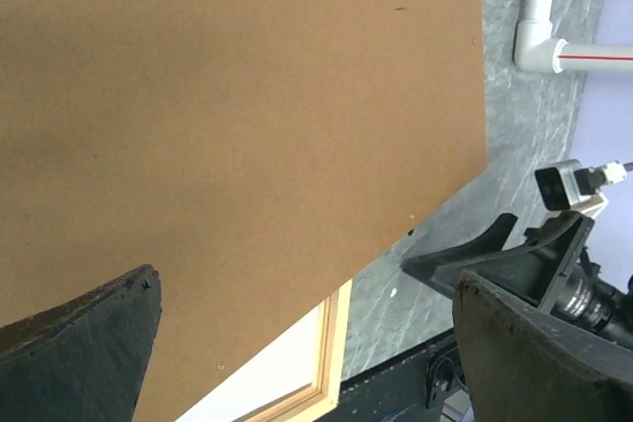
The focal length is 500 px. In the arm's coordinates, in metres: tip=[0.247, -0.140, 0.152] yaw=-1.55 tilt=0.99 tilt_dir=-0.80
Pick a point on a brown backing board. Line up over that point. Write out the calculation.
Brown backing board: pixel (189, 106)
Going straight down, the gripper lands at: (105, 201)
Offset right in the image ≈ 0.045 m
Offset up in the image ≈ 0.042 m
Image right, in the arm's axes = (cos(yaw), sin(yaw)) = (cos(-1.55), sin(-1.55)) = (0.021, -1.000)
Image up, in the arm's axes = (-sin(yaw), cos(yaw)) = (1.000, 0.021)
Move = offset right × image right + offset up × image up = 0.045 × (0.021, -1.000) + 0.042 × (1.000, 0.021) = (0.043, -0.044) m
New position = tip + move = (0.247, -0.140) + (0.043, -0.044) = (0.290, -0.184) m
Length of the move = √(0.043² + (-0.044)²) = 0.062 m
Lined up already (within 0.02 m)? 0.062 ≥ 0.02, so no
